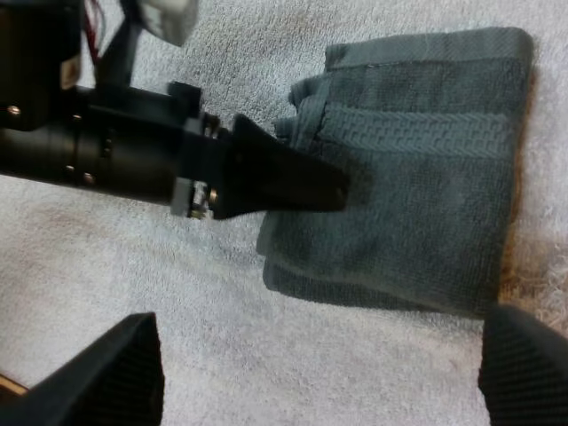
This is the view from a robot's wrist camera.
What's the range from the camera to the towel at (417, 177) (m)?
0.32
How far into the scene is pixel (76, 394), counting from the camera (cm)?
8
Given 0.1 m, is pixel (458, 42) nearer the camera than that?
nope
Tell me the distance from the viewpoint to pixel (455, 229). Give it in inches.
12
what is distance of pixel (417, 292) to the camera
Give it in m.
0.31
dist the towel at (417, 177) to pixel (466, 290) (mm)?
70
